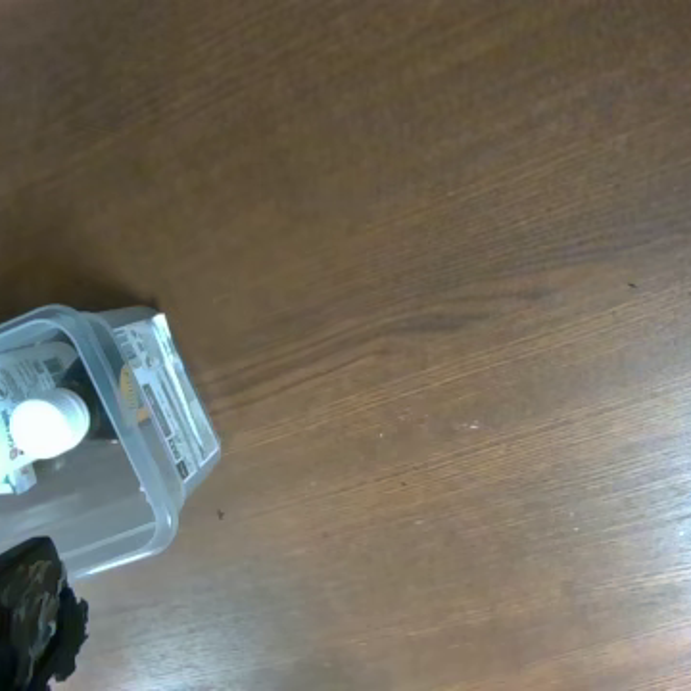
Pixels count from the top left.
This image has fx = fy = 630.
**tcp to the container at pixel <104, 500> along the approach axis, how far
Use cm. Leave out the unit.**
27.0

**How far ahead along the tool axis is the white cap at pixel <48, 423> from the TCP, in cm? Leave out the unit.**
17.2

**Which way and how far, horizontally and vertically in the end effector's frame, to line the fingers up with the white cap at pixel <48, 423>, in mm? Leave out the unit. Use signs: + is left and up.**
145, -81

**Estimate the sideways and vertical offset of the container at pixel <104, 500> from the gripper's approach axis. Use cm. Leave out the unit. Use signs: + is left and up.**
17.8, -20.4

